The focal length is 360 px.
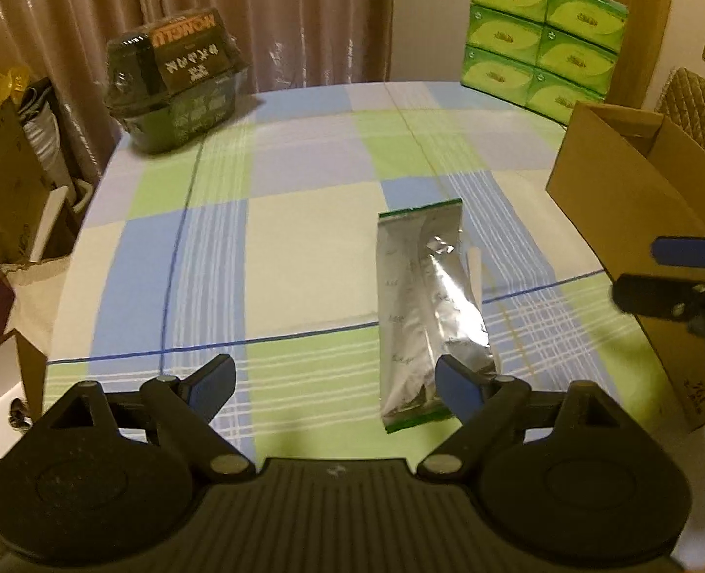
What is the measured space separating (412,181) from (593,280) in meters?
0.217

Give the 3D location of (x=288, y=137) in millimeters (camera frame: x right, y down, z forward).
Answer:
(-79, -186, 428)

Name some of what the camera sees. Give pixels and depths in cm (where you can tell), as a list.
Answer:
- cardboard box (612,195): 28.5 cm
- black wrapped bowl pack (178,82): 33.9 cm
- silver foil pouch (429,312)
- checked tablecloth (295,234): 32.6 cm

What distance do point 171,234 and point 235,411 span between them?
0.189 meters

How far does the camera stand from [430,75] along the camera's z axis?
0.994 metres

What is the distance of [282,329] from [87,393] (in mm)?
193

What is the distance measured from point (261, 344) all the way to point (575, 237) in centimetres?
33.2

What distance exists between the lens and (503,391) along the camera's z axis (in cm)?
9.0

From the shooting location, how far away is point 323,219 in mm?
338

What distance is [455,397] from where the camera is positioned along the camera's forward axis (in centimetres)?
11.6

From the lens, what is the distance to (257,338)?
0.856 ft

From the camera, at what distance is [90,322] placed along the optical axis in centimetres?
25.5

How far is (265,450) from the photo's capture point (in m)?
0.212

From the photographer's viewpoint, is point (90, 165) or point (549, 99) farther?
point (90, 165)

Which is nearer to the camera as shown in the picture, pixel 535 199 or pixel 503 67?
pixel 535 199

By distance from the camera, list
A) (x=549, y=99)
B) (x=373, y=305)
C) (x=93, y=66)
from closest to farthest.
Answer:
(x=373, y=305) < (x=549, y=99) < (x=93, y=66)

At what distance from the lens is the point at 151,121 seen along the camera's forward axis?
1.163ft

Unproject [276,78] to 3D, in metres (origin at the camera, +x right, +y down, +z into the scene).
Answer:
(-0.290, -0.813, 1.250)
